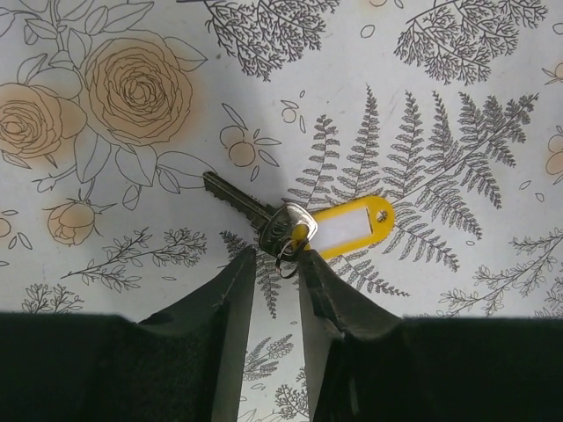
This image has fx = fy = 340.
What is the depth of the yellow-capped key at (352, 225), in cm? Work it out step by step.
True span ≈ 4.0 cm
Endpoints: (312, 238), (393, 213)
Span in the image = √((393 − 312)² + (238 − 213)²) = 85 px
Distance from the camera = focal length × true span / span in the image = 340 × 4.0 / 85 = 16.0 cm
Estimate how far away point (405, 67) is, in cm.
14.1
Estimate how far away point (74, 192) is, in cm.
13.0
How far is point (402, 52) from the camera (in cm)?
13.9
